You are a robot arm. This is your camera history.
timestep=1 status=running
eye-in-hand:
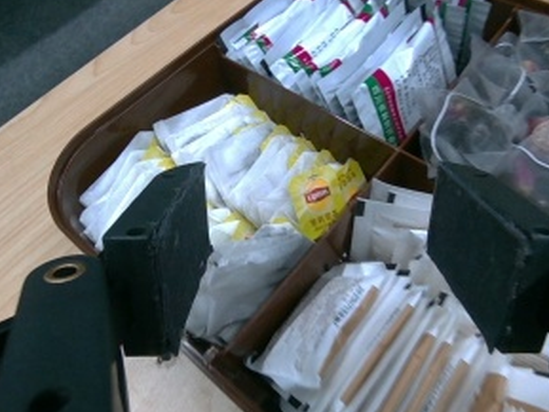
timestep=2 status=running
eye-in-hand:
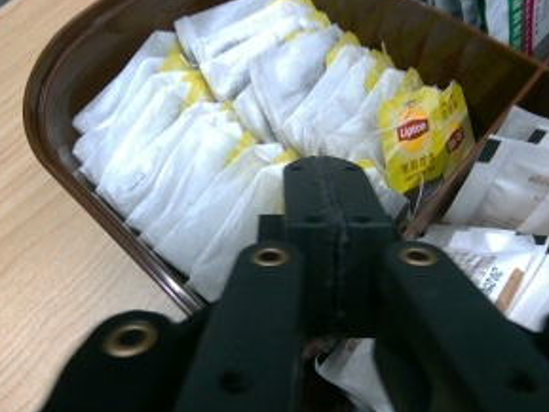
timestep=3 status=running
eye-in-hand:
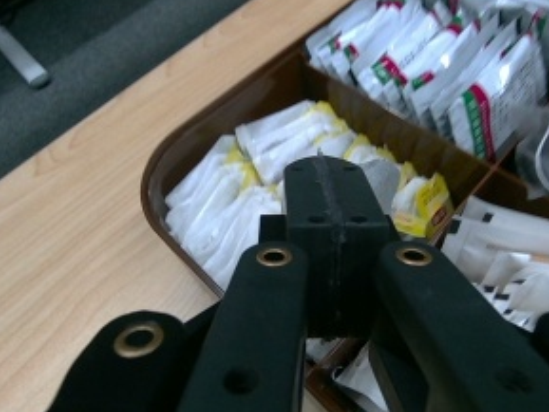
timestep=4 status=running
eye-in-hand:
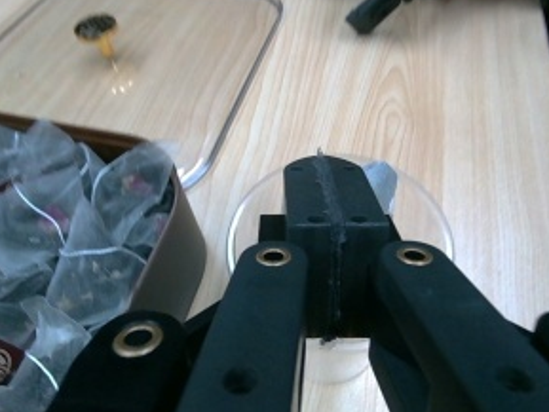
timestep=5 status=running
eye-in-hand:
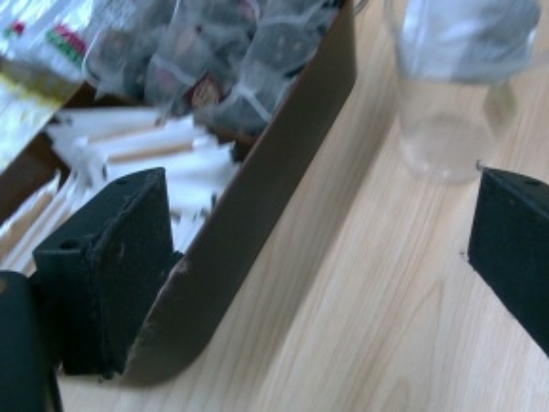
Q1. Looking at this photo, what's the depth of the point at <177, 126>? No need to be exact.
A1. 20 cm

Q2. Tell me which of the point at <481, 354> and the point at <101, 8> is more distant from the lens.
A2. The point at <101, 8>

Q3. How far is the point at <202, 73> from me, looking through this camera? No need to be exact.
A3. 20 cm

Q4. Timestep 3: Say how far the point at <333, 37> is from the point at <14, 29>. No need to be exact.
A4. 187 cm

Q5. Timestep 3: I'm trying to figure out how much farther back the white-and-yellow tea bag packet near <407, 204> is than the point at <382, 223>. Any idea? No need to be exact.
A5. 11 cm

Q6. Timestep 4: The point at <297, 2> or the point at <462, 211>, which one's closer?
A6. The point at <462, 211>

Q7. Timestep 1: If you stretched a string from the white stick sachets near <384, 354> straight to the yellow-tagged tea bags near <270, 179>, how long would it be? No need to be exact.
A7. 10 cm

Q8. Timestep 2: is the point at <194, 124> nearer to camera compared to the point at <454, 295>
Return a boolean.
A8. False

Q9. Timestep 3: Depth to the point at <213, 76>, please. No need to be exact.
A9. 33 cm

